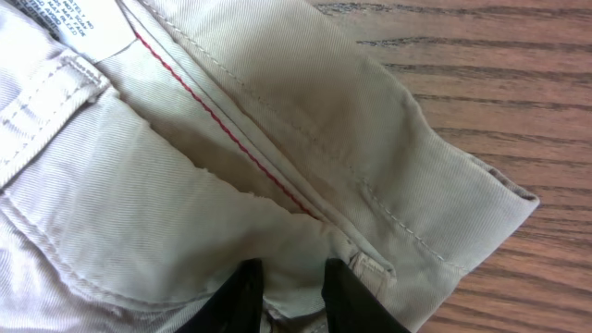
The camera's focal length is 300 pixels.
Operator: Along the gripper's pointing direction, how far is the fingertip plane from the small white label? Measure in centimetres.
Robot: 3.1
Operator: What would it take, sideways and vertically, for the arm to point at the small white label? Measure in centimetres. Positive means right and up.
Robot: [-6.6, 7.3]
